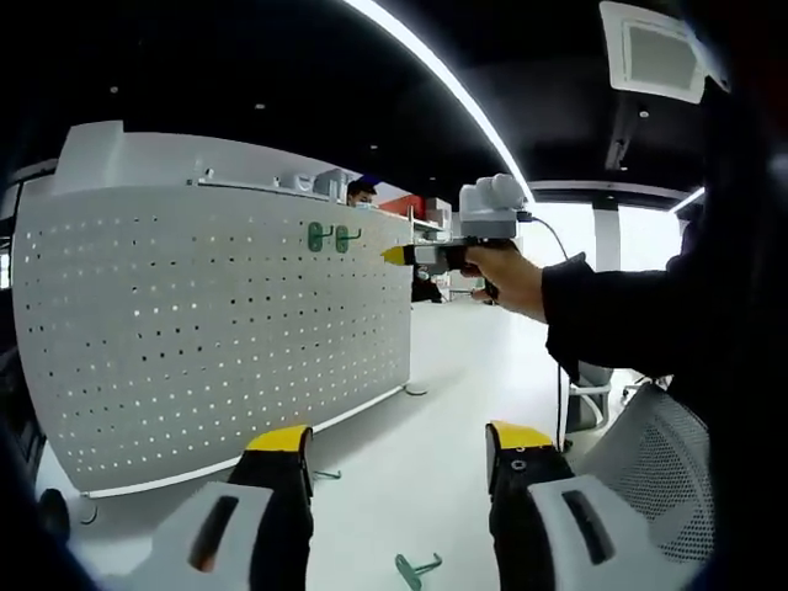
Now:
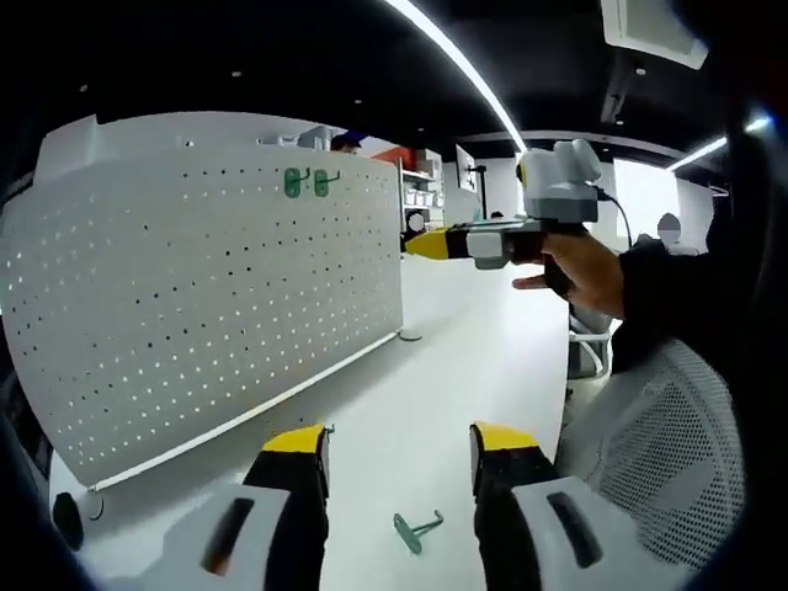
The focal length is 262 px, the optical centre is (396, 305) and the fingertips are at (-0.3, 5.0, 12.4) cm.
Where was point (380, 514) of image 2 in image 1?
[383, 554]
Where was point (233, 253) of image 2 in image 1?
[247, 303]
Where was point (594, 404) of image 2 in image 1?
[590, 453]
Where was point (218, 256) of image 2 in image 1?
[233, 306]
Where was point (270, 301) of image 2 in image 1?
[285, 349]
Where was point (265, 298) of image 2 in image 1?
[280, 347]
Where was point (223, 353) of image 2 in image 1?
[237, 394]
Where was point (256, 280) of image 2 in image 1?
[271, 329]
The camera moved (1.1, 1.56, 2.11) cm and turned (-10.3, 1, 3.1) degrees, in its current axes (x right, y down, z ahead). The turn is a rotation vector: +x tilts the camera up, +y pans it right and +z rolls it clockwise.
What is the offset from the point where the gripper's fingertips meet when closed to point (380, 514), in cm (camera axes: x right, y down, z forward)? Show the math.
Same point in image 1: (383, 554)
Lens distortion: too large to triangulate
Depth by eye ~ 18.5 cm
Right of the camera ~ -1.5 cm
Down from the camera ~ 19.4 cm
Offset = (right, down, depth) - fingertips = (-1.5, 19.4, 18.5) - (-0.3, 5.0, 12.4) = (-1.2, 14.4, 6.1) cm
Between the fingers? no
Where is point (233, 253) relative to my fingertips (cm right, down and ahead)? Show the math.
Same point in image 1: (247, 303)
Lens distortion: too large to triangulate
Depth by eye ~ 26.9 cm
Right of the camera ~ -19.9 cm
Down from the camera ~ -6.3 cm
Offset = (right, down, depth) - fingertips = (-19.9, -6.3, 26.9) - (-0.3, 5.0, 12.4) = (-19.6, -11.3, 14.5) cm
Between the fingers? no
